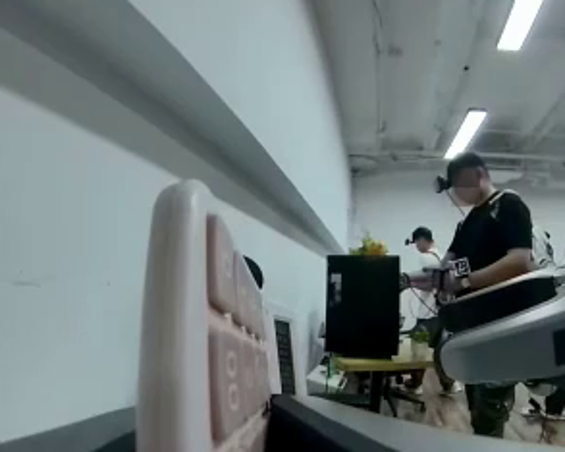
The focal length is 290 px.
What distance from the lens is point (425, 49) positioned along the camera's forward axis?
8.567 feet

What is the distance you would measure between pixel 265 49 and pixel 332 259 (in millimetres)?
972

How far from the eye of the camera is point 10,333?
307 mm

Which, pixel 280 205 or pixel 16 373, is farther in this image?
pixel 280 205

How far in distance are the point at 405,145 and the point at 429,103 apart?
3.480ft

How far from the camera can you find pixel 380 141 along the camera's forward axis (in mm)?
4230

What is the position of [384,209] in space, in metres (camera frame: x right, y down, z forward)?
(1.658, -0.277, 4.697)

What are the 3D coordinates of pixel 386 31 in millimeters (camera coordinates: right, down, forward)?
(996, -1796, 2446)

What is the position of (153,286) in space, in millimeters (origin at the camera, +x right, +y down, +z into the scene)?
(-29, 14, 60)

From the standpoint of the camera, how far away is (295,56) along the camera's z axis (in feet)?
4.52

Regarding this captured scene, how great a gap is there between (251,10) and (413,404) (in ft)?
10.09

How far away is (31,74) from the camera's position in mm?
344

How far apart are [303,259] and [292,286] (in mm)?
390

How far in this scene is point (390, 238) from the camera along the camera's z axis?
14.905 ft

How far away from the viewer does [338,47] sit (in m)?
2.50

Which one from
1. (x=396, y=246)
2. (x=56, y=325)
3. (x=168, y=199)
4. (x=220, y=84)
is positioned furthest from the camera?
(x=396, y=246)

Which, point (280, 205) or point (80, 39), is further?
point (280, 205)

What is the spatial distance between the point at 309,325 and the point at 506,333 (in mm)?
2555

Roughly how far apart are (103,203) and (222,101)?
14.07 inches

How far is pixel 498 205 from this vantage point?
122.0 centimetres

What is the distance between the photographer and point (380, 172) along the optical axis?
4.84 metres

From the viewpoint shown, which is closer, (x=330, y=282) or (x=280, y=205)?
(x=330, y=282)

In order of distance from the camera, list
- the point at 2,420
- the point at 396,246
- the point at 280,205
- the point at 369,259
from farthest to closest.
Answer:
the point at 396,246 > the point at 280,205 > the point at 369,259 > the point at 2,420
